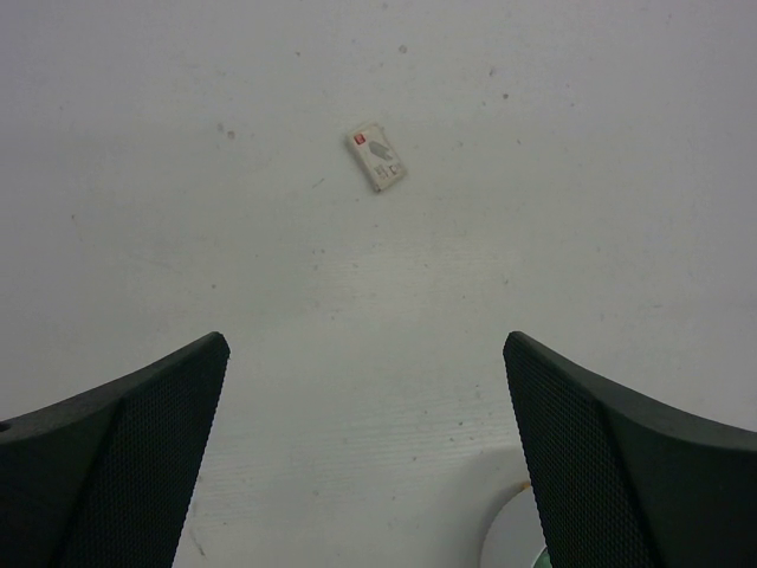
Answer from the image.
[INFO] width of the white eraser near (376, 156) in scene: 3.0 centimetres
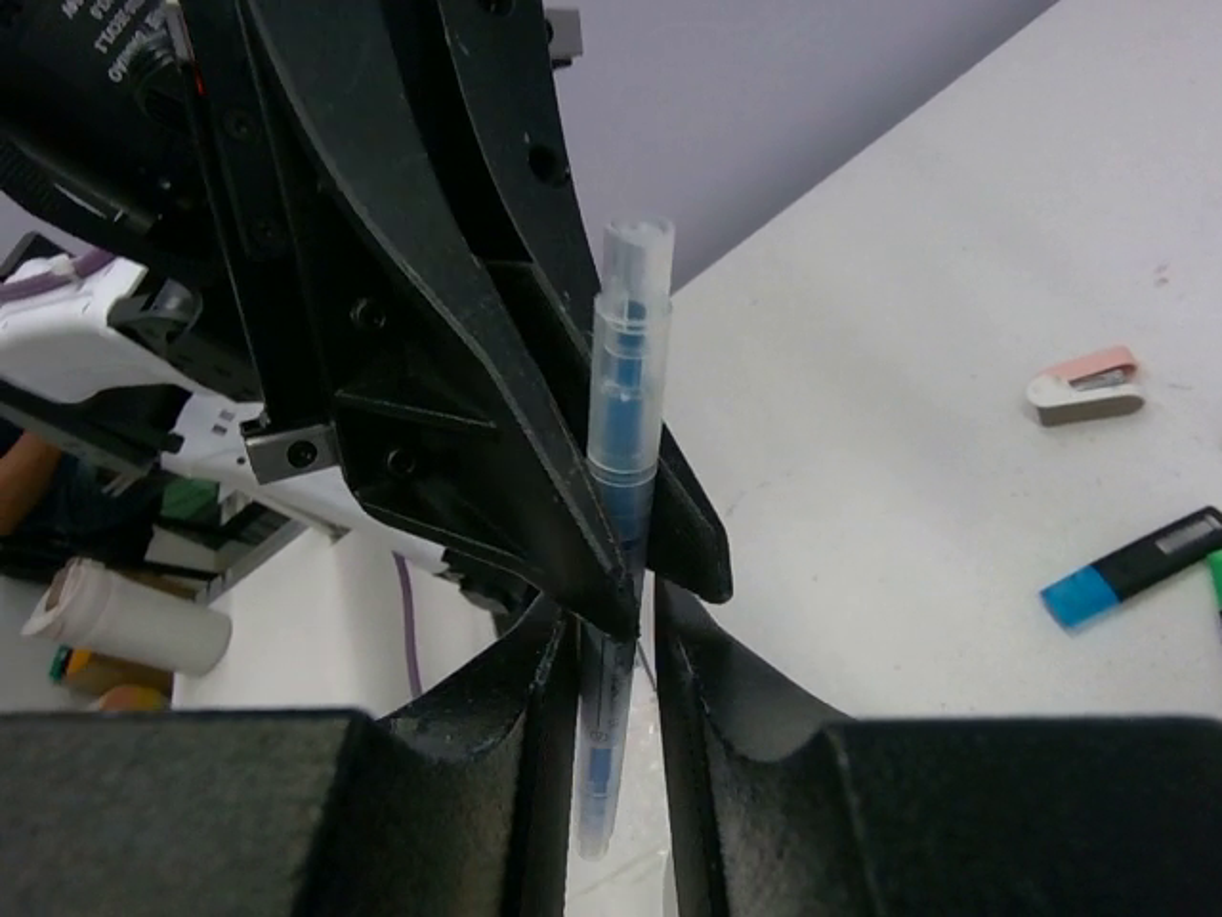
[INFO] width of the white roll near (90, 610) in scene: 8.3 centimetres
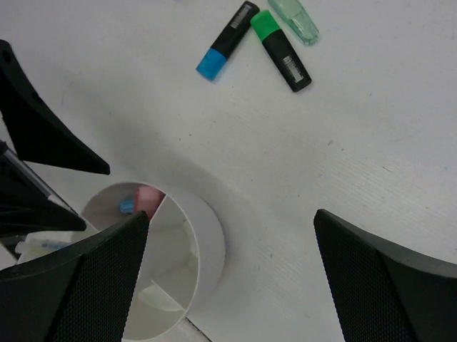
[INFO] width of the green cap near (264, 23) in scene: 2.6 centimetres
